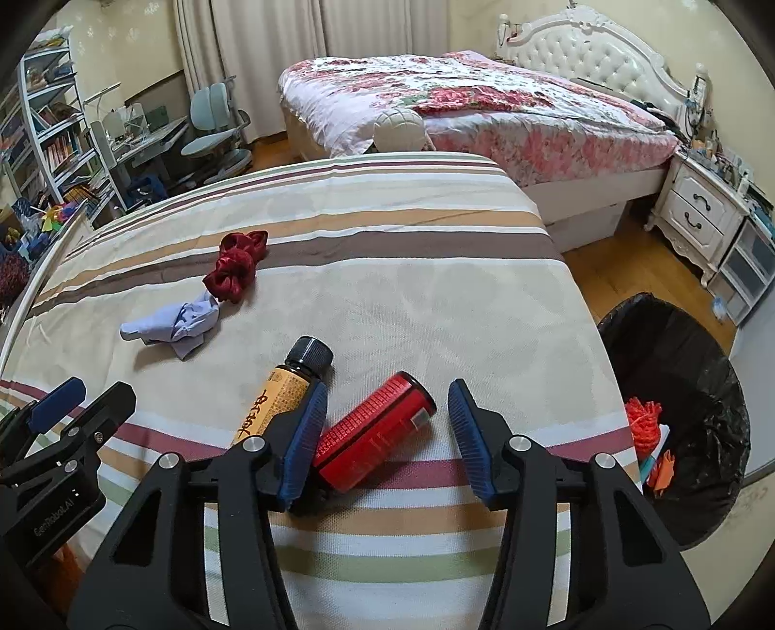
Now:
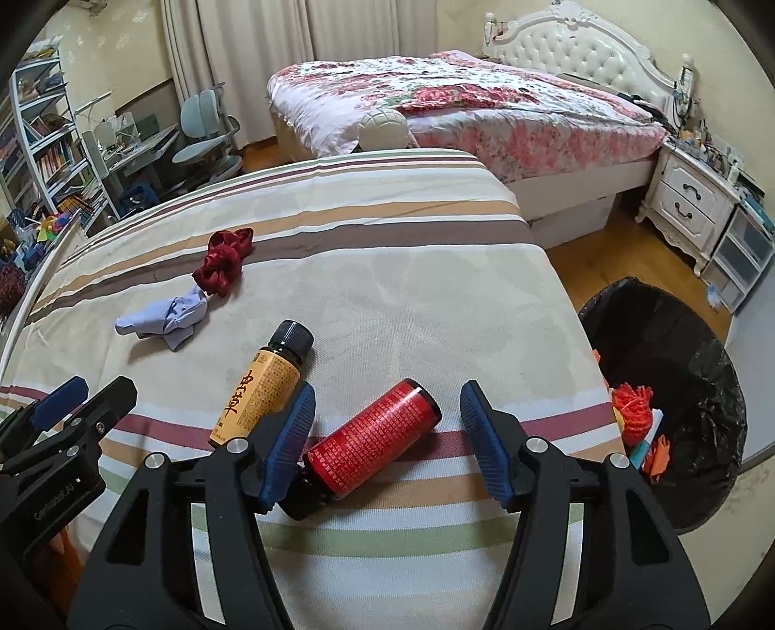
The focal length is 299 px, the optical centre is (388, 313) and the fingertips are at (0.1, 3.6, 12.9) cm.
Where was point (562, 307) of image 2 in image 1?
[586, 326]
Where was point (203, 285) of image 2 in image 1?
[215, 291]
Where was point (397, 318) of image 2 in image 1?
[421, 335]
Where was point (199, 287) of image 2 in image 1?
[210, 293]
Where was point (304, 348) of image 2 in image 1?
[323, 366]
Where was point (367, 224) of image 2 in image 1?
[388, 231]
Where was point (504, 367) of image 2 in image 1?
[527, 389]
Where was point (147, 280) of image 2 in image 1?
[154, 280]
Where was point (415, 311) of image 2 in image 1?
[439, 328]
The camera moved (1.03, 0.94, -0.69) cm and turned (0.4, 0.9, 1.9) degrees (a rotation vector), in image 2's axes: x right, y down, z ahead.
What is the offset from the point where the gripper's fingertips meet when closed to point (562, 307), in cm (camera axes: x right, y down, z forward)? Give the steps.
In image 1: (586, 326)
Lens distortion: too large to triangulate
Estimated depth ~ 16.1 cm
Right of the camera ~ 10.6 cm
Down from the camera ~ -0.4 cm
From the fingertips = (right, down, depth) - fingertips = (10.6, -0.4, 16.1) - (0.1, 3.6, 12.9) = (10.5, -4.0, 3.2) cm
Between the fingers? no
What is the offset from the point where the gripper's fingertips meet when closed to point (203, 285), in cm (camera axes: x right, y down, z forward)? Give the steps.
In image 1: (215, 291)
Lens distortion: too large to triangulate
Estimated depth ~ 17.0 cm
Right of the camera ~ -12.3 cm
Down from the camera ~ -1.8 cm
From the fingertips = (right, down, depth) - fingertips = (-12.3, -1.8, 17.0) - (0.1, 3.6, 12.9) = (-12.4, -5.4, 4.1) cm
Between the fingers? no
